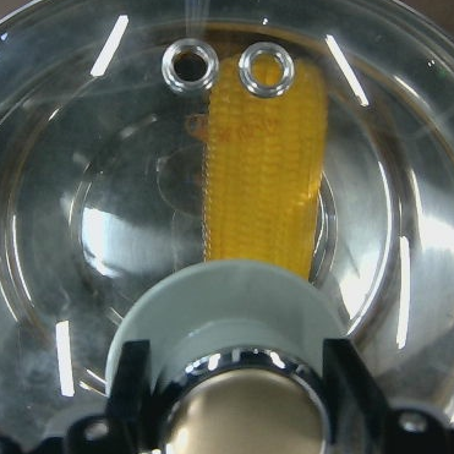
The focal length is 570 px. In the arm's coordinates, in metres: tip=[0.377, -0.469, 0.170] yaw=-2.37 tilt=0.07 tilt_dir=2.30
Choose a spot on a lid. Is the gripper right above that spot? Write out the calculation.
Lid: at (186, 107)
Going straight down, the gripper lands at: (236, 370)
Offset right in the picture: about -0.014 m
Offset up in the picture: about 0.066 m
Picture right, in the arm's axes = (cos(yaw), sin(yaw)) = (cos(-2.37), sin(-2.37)) = (-0.717, -0.697)
Picture up, in the arm's axes = (-sin(yaw), cos(yaw)) = (0.697, -0.717)
Move = offset right * picture right + offset up * picture up = -0.014 * (-0.717, -0.697) + 0.066 * (0.697, -0.717) = (0.056, -0.038) m
Goal = tip + move = (0.377, -0.469) + (0.056, -0.038) = (0.433, -0.507) m
Length of the move = sqrt(0.056^2 + (-0.038)^2) = 0.068 m
Lined up (within 0.02 m)? 0.068 >= 0.02, so no
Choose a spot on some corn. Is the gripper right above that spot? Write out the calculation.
Corn: at (266, 142)
Going straight down, the gripper lands at: (236, 370)
Offset right in the picture: about 0.018 m
Offset up in the picture: about 0.055 m
Picture right, in the arm's axes = (cos(yaw), sin(yaw)) = (cos(-2.37), sin(-2.37)) = (-0.717, -0.697)
Picture up, in the arm's axes = (-sin(yaw), cos(yaw)) = (0.697, -0.717)
Move = offset right * picture right + offset up * picture up = 0.018 * (-0.717, -0.697) + 0.055 * (0.697, -0.717) = (0.025, -0.052) m
Goal = tip + move = (0.377, -0.469) + (0.025, -0.052) = (0.402, -0.521) m
Length of the move = sqrt(0.025^2 + (-0.052)^2) = 0.058 m
Lined up (within 0.02 m)? 0.058 >= 0.02, so no
